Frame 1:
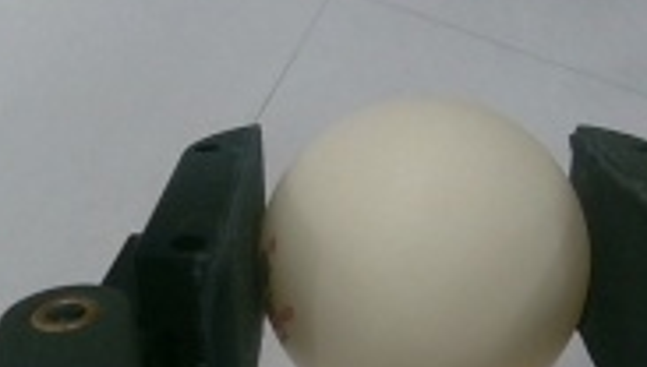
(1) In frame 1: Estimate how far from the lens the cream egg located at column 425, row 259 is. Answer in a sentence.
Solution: Looking through the camera, the cream egg located at column 425, row 259 is about 0.072 meters away.
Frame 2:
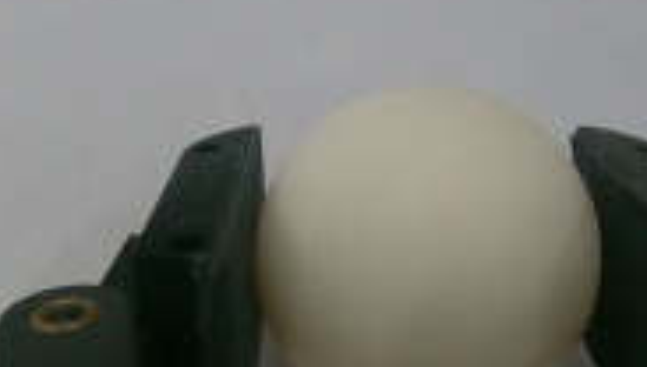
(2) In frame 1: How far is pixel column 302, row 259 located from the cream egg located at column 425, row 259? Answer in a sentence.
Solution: A string stretched from pixel column 302, row 259 to the cream egg located at column 425, row 259 would measure 0.013 meters.
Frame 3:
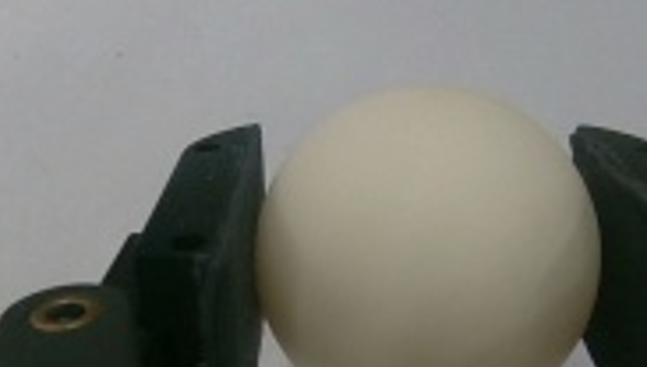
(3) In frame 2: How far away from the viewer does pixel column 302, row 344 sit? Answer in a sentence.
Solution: Relative to the camera, pixel column 302, row 344 sits at a depth of 0.077 meters.
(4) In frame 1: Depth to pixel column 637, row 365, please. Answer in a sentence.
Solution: Along the camera's viewing axis, pixel column 637, row 365 is 0.070 meters out.
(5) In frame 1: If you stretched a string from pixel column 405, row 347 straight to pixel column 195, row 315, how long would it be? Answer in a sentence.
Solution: distance from pixel column 405, row 347 to pixel column 195, row 315 is roughly 0.020 meters
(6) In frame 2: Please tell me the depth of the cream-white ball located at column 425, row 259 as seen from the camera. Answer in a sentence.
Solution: The picture puts the cream-white ball located at column 425, row 259 at a depth of 0.066 meters.
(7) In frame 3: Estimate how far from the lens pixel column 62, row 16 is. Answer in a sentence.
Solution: Along the camera's viewing axis, pixel column 62, row 16 is 0.186 meters out.
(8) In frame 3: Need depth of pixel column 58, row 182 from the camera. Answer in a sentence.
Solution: Looking through the camera, pixel column 58, row 182 is about 0.159 meters away.
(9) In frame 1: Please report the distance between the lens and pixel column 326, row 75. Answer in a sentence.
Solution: Pixel column 326, row 75 lies at roughly 0.193 meters from the camera.
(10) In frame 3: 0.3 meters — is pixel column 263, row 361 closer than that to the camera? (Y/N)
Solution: Y
